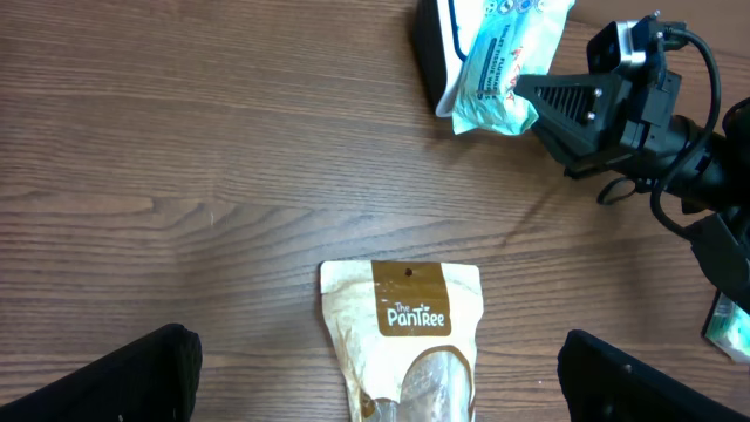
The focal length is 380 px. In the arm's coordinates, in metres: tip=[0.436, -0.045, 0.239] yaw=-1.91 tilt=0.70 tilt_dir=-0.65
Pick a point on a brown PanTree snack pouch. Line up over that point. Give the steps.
Brown PanTree snack pouch: pixel (402, 306)
Spot straight below the gripper: (305, 307)
Offset right in the image ≈ 0.077 m
Offset up in the image ≈ 0.002 m
Image right, in the arm's axes = (cos(yaw), sin(yaw)) = (cos(-1.91), sin(-1.91)) = (-0.333, -0.943)
Image up, in the arm's axes = (-sin(yaw), cos(yaw)) = (0.943, -0.333)
Move = offset right × image right + offset up × image up = 0.077 × (-0.333, -0.943) + 0.002 × (0.943, -0.333) = (-0.024, -0.073) m
Goal = tip + move = (0.436, -0.045) + (-0.024, -0.073) = (0.412, -0.118) m
Distance to move = √((-0.024)² + (-0.073)²) = 0.077 m
Already lined up (within 0.02 m)? 0.077 ≥ 0.02, so no
